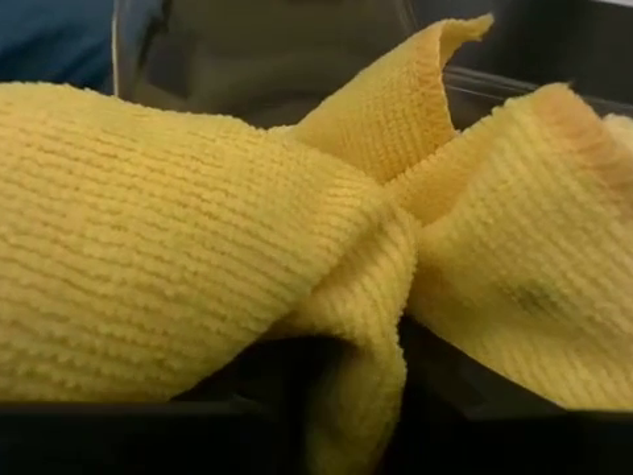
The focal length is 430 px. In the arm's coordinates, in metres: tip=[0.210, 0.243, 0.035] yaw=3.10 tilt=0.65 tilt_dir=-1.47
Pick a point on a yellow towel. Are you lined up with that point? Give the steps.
Yellow towel: at (112, 238)
Where the gripper would land, going straight down: (336, 312)
Error right in the picture ≈ -0.029 m
Error up in the picture ≈ 0.004 m
Picture right, in the arm's axes = (cos(yaw), sin(yaw)) = (cos(3.10), sin(3.10)) = (-0.999, 0.042)
Picture up, in the arm's axes = (-sin(yaw), cos(yaw)) = (-0.042, -0.999)
Move = error right · picture right + error up · picture up = -0.029 · (-0.999, 0.042) + 0.004 · (-0.042, -0.999) = (0.029, -0.005) m
New position = tip + move = (0.210, 0.243) + (0.029, -0.005) = (0.239, 0.238) m
Length of the move = √(0.029² + (-0.005)²) = 0.029 m
Lined up (within 0.02 m)? 0.029 ≥ 0.02, so no
